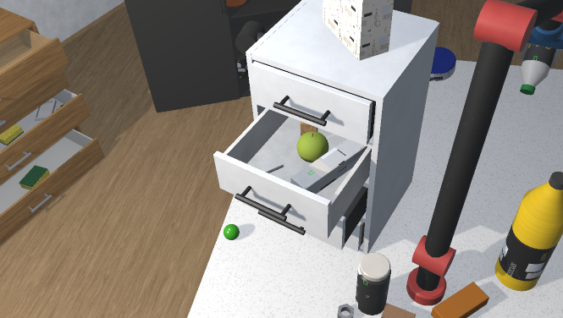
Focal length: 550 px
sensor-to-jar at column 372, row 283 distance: 105.5 centimeters.
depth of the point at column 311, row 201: 94.5 centimeters.
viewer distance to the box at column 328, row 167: 106.5 centimeters.
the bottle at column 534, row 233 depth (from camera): 103.3 centimeters.
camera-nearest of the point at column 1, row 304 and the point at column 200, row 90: The point at column 1, row 304.
